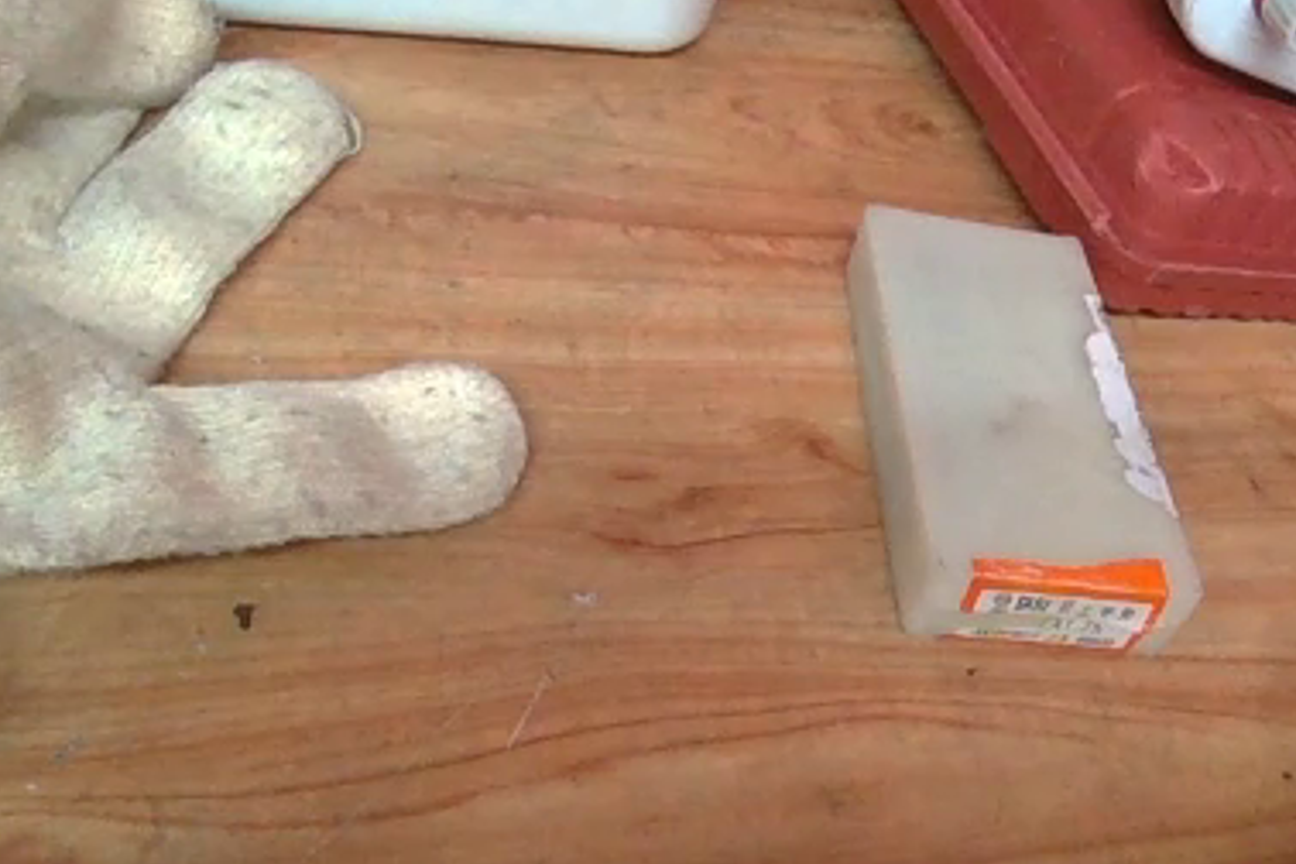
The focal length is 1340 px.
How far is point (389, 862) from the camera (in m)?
0.17
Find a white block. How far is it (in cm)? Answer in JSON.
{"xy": [1020, 423], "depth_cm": 23.7}
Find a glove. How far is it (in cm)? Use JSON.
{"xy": [8, 238], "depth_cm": 22.8}
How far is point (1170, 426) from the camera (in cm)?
27.6
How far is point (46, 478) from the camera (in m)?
0.18
